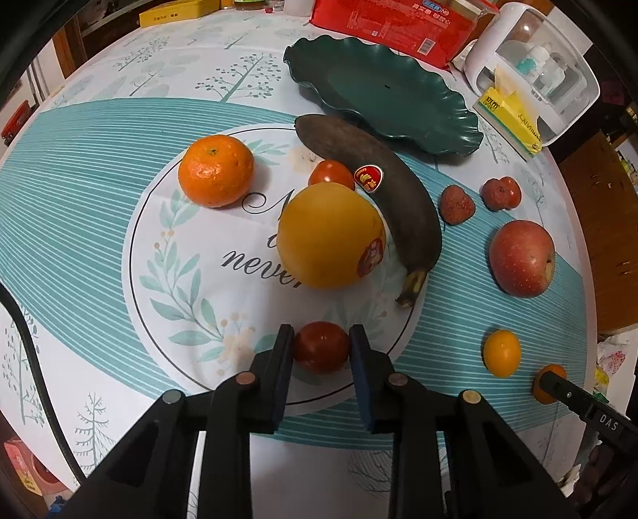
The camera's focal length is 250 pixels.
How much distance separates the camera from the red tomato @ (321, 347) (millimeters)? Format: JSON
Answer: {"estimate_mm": 107}
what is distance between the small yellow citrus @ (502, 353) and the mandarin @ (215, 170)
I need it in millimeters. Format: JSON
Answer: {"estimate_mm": 214}
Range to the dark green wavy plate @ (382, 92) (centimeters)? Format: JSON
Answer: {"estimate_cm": 22.4}
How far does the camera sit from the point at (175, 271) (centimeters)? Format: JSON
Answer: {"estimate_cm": 12.5}
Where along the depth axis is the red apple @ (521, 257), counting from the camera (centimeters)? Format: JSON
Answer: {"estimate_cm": 13.6}
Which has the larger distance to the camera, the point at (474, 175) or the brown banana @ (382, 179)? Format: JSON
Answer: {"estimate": "point at (474, 175)"}
